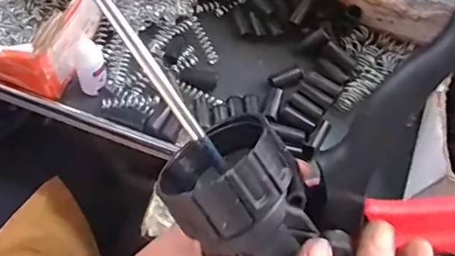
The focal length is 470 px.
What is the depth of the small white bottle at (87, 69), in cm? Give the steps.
Endpoints: (82, 36), (96, 95)
Real span ≈ 5.5 cm
Apparent span = √((96 - 82)² + (95 - 36)²) = 61 px
Distance from the camera = focal length × real span / apparent span = 470 × 5.5 / 61 = 42.4 cm
